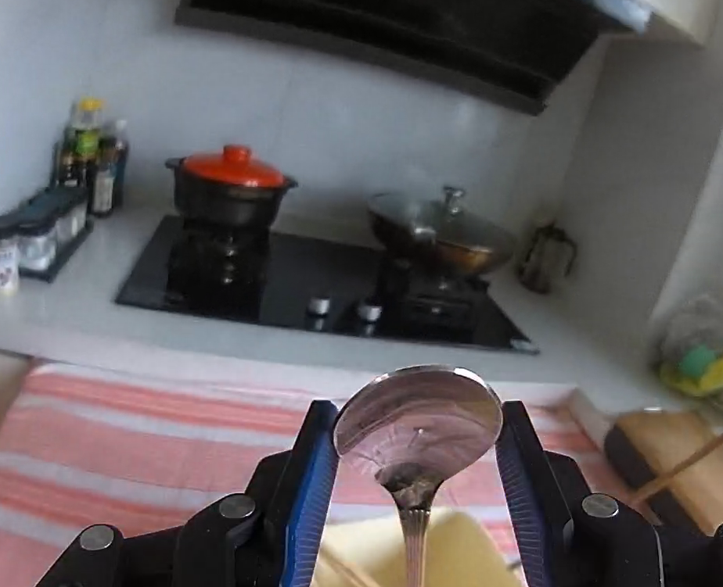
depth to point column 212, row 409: 605 mm.
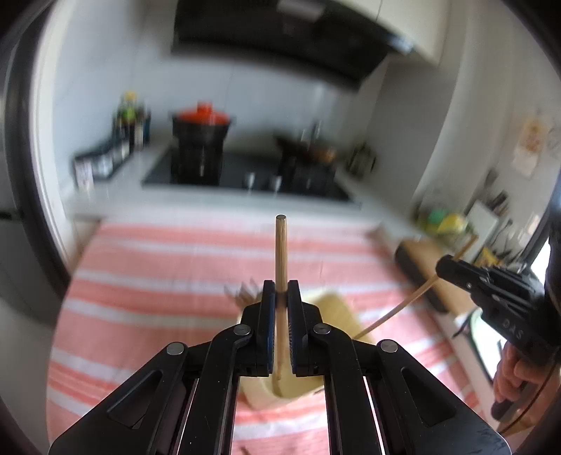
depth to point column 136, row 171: 582 mm.
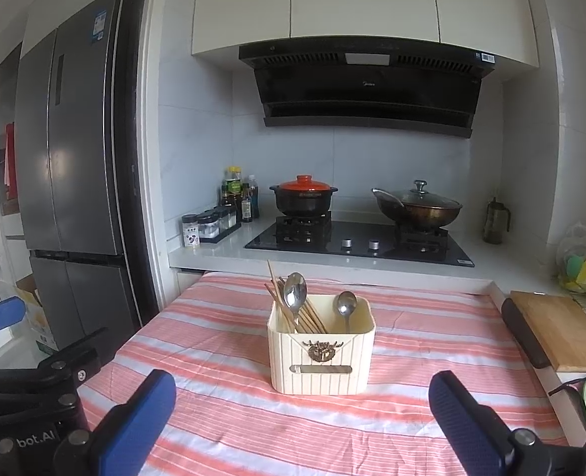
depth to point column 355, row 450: 340 mm.
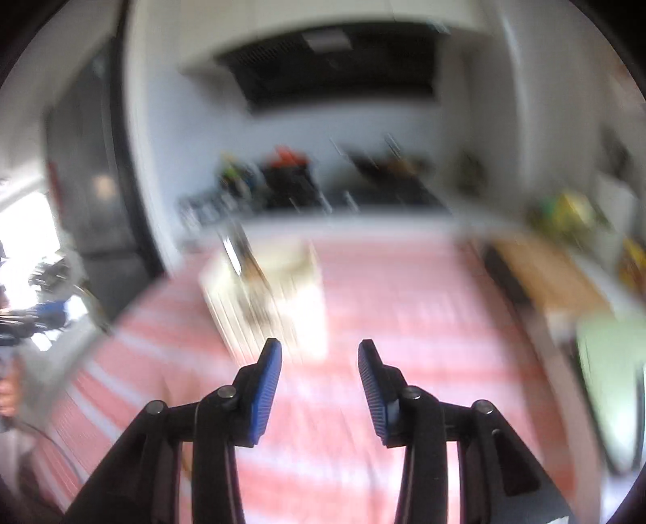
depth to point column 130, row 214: 749 mm.
